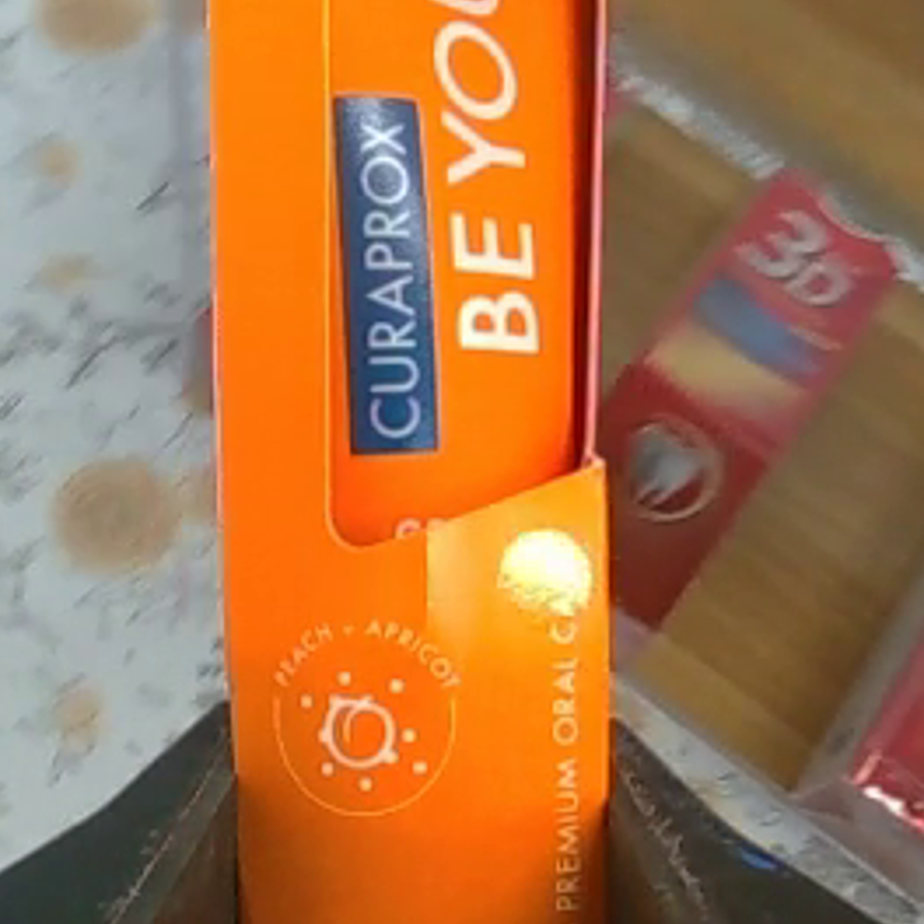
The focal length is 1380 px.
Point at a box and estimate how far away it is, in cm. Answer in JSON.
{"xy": [411, 351], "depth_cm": 12.2}
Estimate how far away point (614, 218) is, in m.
0.490
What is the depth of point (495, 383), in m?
0.125
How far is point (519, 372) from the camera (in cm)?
12.6
